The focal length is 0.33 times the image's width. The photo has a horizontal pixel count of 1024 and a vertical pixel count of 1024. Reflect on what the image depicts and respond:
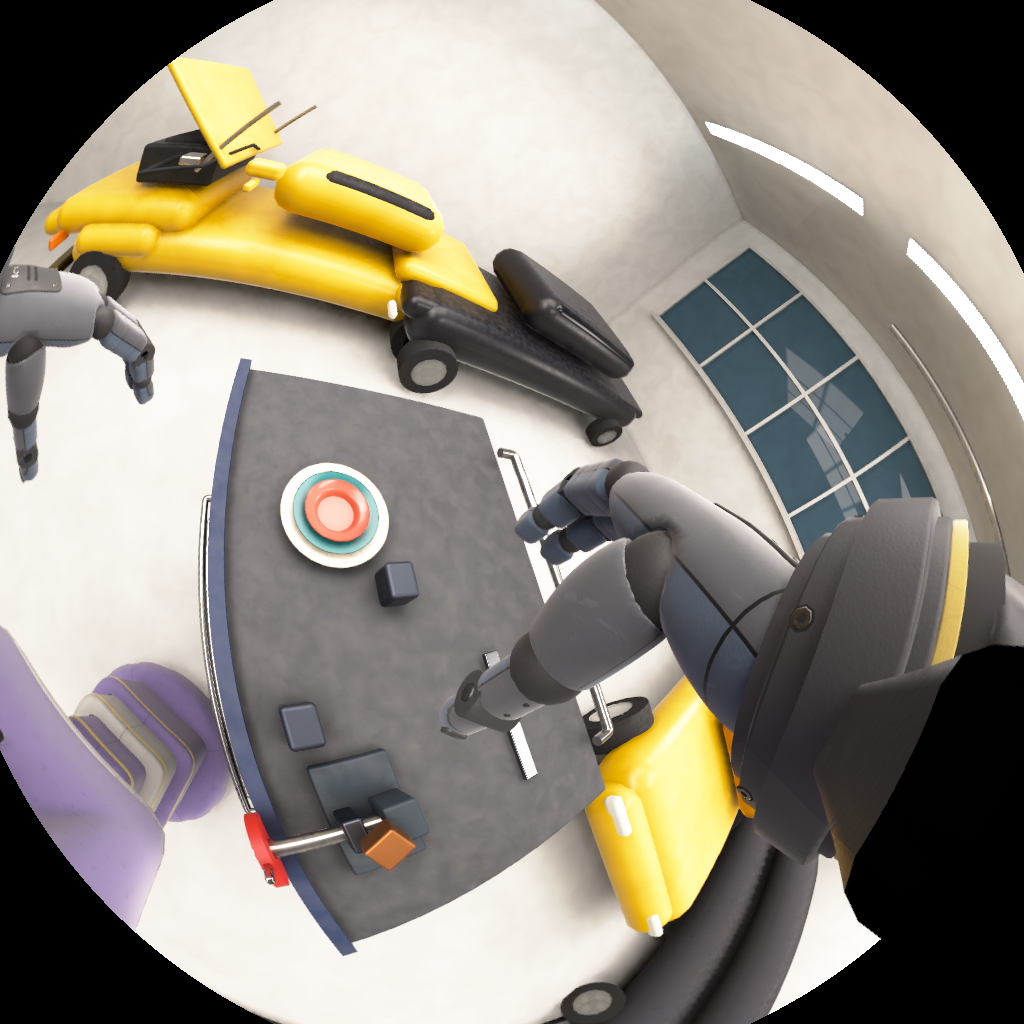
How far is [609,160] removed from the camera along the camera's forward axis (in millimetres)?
2577

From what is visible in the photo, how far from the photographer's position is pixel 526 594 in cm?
72.2

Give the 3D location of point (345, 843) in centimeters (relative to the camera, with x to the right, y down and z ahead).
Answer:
(-21.7, 43.1, 25.2)

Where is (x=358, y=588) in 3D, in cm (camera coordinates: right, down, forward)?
(-24.1, 12.0, 48.8)

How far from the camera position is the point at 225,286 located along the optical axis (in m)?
1.469

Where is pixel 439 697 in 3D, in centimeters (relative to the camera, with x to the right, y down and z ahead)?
(-11.7, 29.9, 48.4)

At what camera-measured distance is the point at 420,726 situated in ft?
1.438

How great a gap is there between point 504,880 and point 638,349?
21.842ft

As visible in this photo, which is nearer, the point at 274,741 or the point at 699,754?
the point at 274,741

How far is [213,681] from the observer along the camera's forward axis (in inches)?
14.47

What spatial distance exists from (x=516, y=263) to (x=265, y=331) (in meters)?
2.142

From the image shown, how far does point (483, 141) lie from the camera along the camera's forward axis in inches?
85.85

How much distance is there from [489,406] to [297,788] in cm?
289.5

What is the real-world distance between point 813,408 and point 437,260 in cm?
472.8

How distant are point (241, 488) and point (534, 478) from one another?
8.072 ft

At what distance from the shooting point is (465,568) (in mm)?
649

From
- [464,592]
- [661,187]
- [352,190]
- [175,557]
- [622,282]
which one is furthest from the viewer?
[622,282]

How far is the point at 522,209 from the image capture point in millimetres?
3198

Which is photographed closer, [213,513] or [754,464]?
[213,513]

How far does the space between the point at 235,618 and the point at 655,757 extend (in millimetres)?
1832

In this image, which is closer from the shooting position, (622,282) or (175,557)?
(175,557)

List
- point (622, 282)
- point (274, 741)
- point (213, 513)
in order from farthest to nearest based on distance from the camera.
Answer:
point (622, 282), point (213, 513), point (274, 741)

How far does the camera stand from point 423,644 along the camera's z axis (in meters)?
0.516
